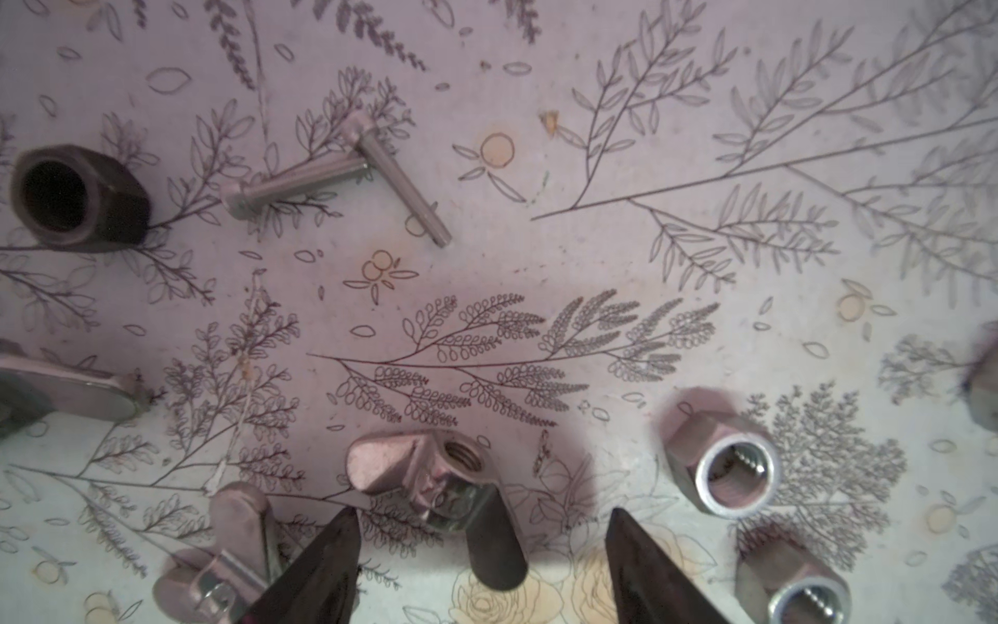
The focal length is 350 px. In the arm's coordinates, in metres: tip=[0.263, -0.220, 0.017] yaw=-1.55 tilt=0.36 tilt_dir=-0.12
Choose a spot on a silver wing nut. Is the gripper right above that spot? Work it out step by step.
Silver wing nut: at (431, 475)
Where the gripper would land: (488, 521)
Gap right in the image ≈ -0.015 m
Gap up in the image ≈ 0.014 m
Image right, in the arm's axes = (cos(yaw), sin(yaw)) = (cos(-1.55), sin(-1.55)) = (0.021, -1.000)
Image up, in the arm's axes = (-sin(yaw), cos(yaw)) = (1.000, 0.021)
Move = gap right × image right + gap up × image up = -0.015 × (0.021, -1.000) + 0.014 × (1.000, 0.021) = (0.014, 0.015) m
New position = tip + move = (0.263, -0.220) + (0.014, 0.015) = (0.277, -0.205) m
Distance to move = √(0.014² + 0.015²) = 0.021 m
Lined up (within 0.02 m)? 0.021 ≥ 0.02, so no
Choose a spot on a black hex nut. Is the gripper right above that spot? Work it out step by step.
Black hex nut: at (81, 198)
Where the gripper would land: (488, 521)
Gap right in the image ≈ -0.095 m
Gap up in the image ≈ 0.079 m
Image right, in the arm's axes = (cos(yaw), sin(yaw)) = (cos(-1.55), sin(-1.55)) = (0.021, -1.000)
Image up, in the arm's axes = (-sin(yaw), cos(yaw)) = (1.000, 0.021)
Move = gap right × image right + gap up × image up = -0.095 × (0.021, -1.000) + 0.079 × (1.000, 0.021) = (0.077, 0.097) m
New position = tip + move = (0.263, -0.220) + (0.077, 0.097) = (0.340, -0.123) m
Distance to move = √(0.077² + 0.097²) = 0.124 m
Lined up (within 0.02 m)? 0.124 ≥ 0.02, so no
